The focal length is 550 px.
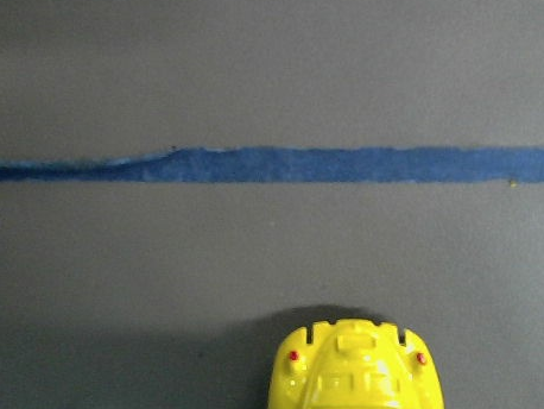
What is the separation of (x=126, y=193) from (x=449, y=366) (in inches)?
4.20

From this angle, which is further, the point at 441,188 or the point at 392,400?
the point at 441,188

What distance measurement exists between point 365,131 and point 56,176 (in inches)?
3.42

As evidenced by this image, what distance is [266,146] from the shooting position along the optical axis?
0.153 metres

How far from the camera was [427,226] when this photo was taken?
0.154m

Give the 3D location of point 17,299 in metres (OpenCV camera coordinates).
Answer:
(-0.074, 0.027, 0.163)

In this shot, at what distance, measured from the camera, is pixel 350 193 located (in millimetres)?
154

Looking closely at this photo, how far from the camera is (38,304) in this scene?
163 millimetres

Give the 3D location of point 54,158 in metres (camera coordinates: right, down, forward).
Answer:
(-0.060, -0.013, 0.156)

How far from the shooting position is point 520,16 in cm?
14.4

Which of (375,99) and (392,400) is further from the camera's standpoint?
(375,99)

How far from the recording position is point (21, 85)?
0.504 feet

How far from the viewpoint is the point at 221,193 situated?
15.5 centimetres

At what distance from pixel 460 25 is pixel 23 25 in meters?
0.117

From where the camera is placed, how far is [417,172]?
0.498 ft

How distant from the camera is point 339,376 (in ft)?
0.432

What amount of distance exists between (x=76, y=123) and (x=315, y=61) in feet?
0.222

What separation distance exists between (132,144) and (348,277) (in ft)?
0.234

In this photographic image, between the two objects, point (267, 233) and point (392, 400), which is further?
point (267, 233)

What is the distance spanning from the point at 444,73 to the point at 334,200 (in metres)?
0.046

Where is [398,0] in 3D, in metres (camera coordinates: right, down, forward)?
(0.034, -0.054, 0.145)
